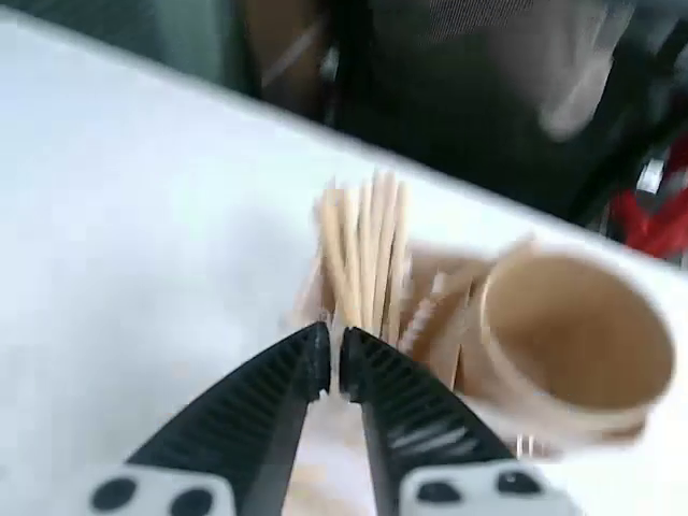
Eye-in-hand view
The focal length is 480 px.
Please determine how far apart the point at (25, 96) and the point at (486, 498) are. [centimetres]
53.0 cm
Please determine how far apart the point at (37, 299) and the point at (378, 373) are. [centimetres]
32.6 cm
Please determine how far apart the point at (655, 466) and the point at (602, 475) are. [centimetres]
4.0 cm
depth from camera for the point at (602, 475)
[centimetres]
32.4 cm
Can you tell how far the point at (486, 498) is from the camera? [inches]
2.9 in
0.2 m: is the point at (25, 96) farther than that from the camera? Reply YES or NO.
YES
